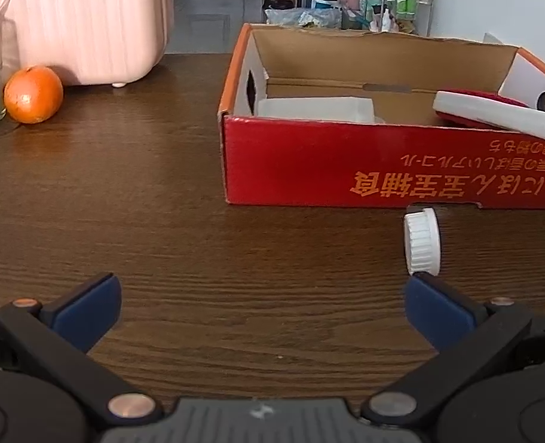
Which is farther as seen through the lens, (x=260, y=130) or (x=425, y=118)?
(x=425, y=118)

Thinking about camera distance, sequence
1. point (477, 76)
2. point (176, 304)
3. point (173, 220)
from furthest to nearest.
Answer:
point (477, 76) → point (173, 220) → point (176, 304)

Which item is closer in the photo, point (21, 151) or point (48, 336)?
point (48, 336)

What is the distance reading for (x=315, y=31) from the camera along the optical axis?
448 mm

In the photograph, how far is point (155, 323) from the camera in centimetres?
23.5

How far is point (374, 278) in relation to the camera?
0.872ft

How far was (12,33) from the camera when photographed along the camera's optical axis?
401 millimetres

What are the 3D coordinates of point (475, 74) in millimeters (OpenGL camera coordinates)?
(242, 167, -468)

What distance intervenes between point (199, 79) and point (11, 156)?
23.3cm

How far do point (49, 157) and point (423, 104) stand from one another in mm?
383

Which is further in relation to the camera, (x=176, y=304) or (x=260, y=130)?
(x=260, y=130)

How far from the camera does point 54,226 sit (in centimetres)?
29.0

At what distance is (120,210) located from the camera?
307mm

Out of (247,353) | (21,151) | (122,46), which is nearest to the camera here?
(247,353)

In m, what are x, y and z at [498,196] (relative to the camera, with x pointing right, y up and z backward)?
(0.170, 0.015, -0.307)

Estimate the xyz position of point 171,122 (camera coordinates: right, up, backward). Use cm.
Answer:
(-9.7, 9.3, -41.1)

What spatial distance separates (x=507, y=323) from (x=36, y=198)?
12.92 inches

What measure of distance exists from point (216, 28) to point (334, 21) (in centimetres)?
115.0

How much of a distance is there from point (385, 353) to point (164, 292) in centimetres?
12.8

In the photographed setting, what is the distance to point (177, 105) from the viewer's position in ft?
1.440

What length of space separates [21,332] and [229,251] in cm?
20.3

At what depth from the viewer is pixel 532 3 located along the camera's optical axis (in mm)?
1042

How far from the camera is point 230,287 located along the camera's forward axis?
0.258 meters
